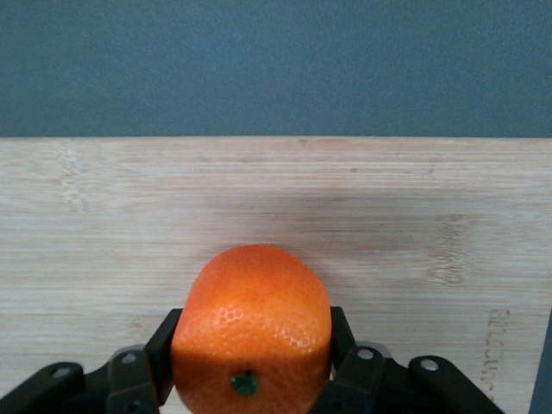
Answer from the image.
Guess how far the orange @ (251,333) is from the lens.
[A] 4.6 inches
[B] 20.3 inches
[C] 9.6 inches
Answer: A
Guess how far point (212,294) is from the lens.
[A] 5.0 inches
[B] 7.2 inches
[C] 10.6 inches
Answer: A
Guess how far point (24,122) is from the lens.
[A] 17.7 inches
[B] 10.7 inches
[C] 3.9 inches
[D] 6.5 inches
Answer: D
